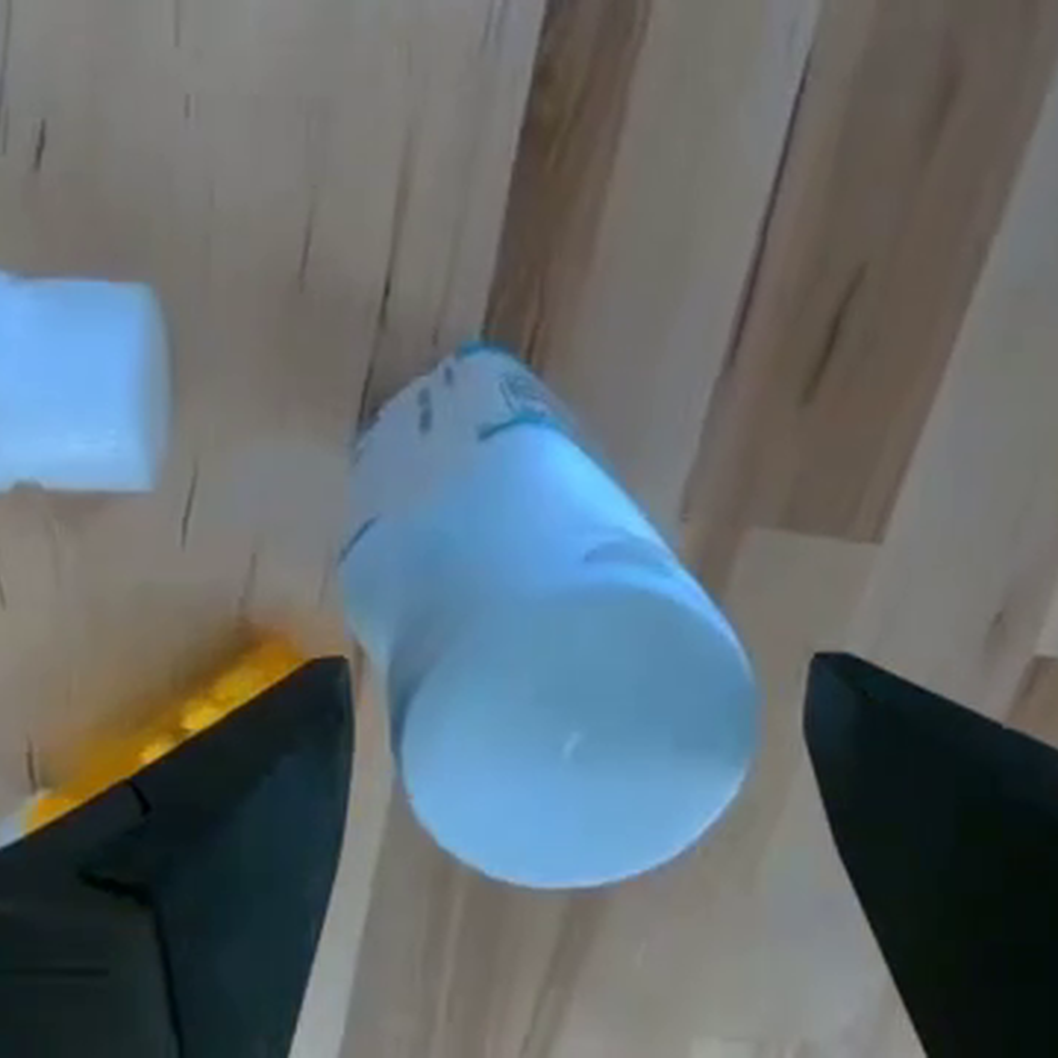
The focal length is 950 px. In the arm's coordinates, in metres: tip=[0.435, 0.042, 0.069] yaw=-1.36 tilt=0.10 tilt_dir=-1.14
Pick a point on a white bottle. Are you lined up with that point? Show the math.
White bottle: at (545, 692)
Going straight down, the gripper lands at: (594, 693)
Error right in the image ≈ -0.008 m
Error up in the image ≈ 0.008 m
Image right, in the arm's axes = (cos(yaw), sin(yaw)) = (cos(-1.36), sin(-1.36)) = (0.209, -0.978)
Image up, in the arm's axes = (-sin(yaw), cos(yaw)) = (0.978, 0.209)
Move = error right × image right + error up × image up = -0.008 × (0.209, -0.978) + 0.008 × (0.978, 0.209) = (0.006, 0.009) m
Goal = tip + move = (0.435, 0.042) + (0.006, 0.009) = (0.441, 0.051) m
Distance to move = √(0.006² + 0.009²) = 0.011 m
Lined up (within 0.02 m)? 0.011 < 0.02, so yes
